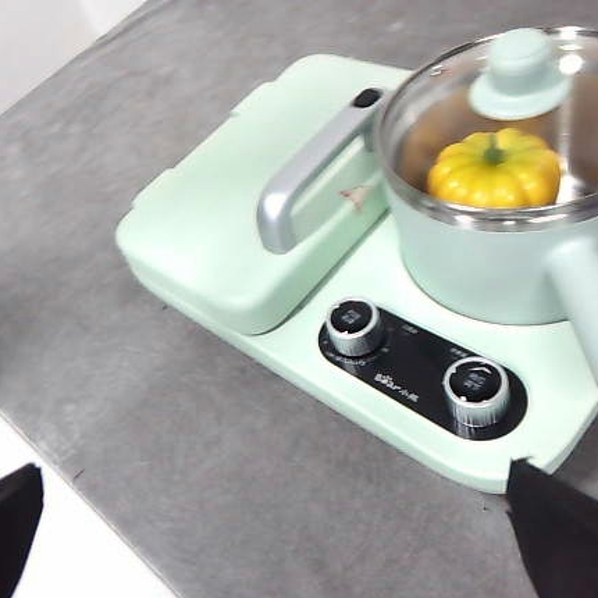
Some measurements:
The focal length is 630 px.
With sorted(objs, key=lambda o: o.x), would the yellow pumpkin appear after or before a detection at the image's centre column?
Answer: after
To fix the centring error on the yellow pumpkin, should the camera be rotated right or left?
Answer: right
